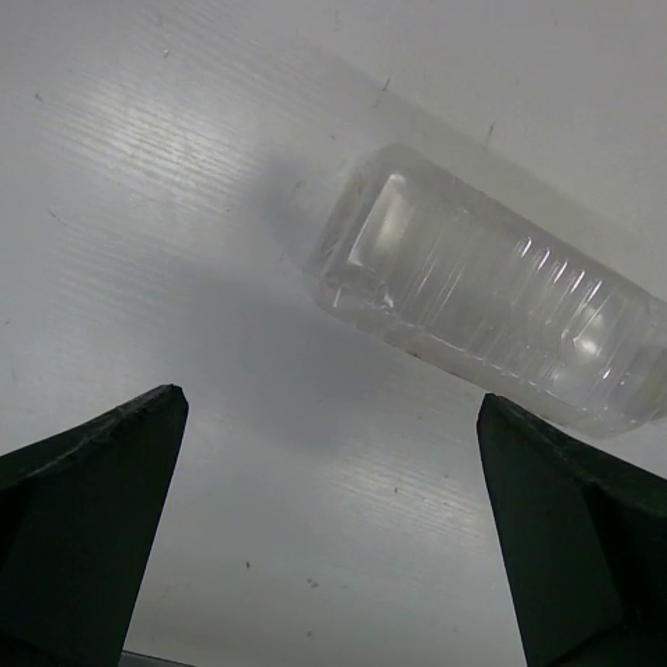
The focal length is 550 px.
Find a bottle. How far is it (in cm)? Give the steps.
Position in the image: (424, 263)
Edge pixels: (466, 378), (551, 236)
Size in pixels = sqrt((551 - 466)**2 + (378 - 236)**2) = 165 px
Real size ~ 9.8 cm
Distance from the camera = focal length * real size / size in pixels = 550 * 9.8 / 165 = 32.7 cm
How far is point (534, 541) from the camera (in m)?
0.105
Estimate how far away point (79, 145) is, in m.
0.269
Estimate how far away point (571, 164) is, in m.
0.312
